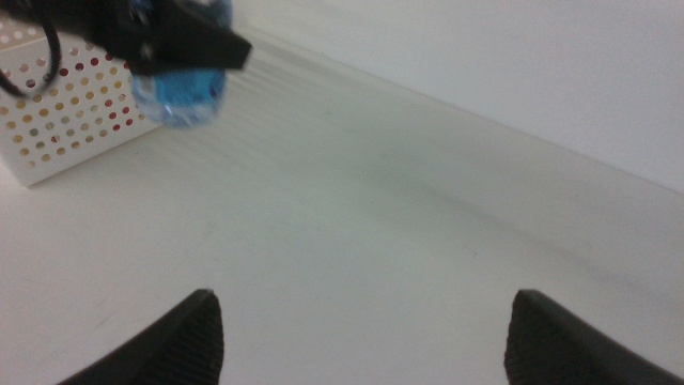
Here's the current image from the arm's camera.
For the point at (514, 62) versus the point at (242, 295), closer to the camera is the point at (242, 295).
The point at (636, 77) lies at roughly 48.5 centimetres from the camera.
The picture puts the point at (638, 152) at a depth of 52.2 centimetres.
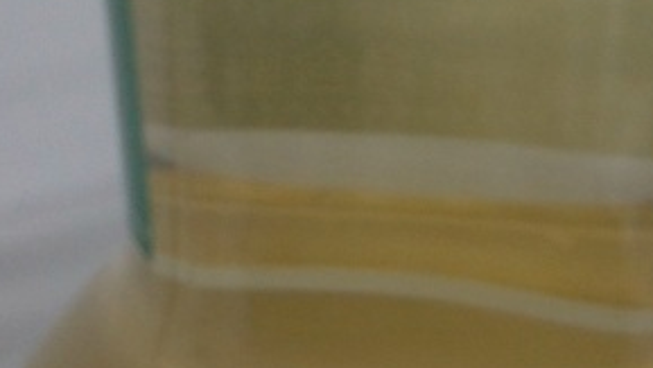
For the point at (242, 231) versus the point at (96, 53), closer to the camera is the point at (242, 231).
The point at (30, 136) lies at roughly 51.0 centimetres from the camera.
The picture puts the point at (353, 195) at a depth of 31.3 centimetres.
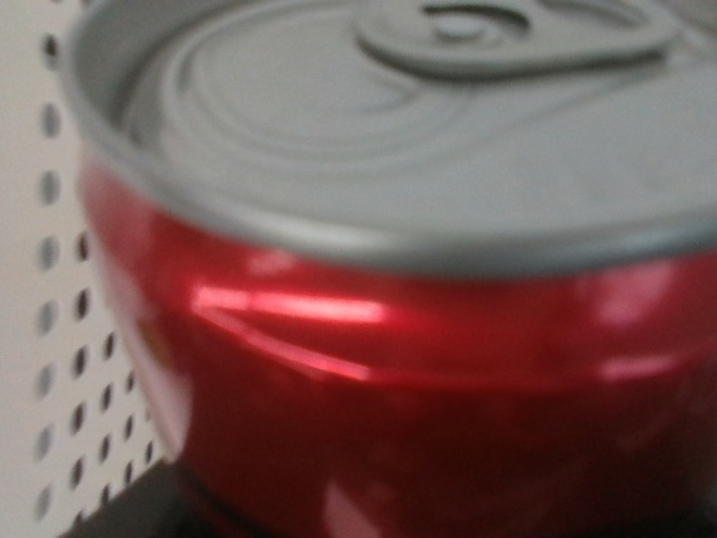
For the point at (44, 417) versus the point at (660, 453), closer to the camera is the point at (660, 453).
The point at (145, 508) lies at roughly 8.3 centimetres from the camera.
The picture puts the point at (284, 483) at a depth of 17.6 centimetres.
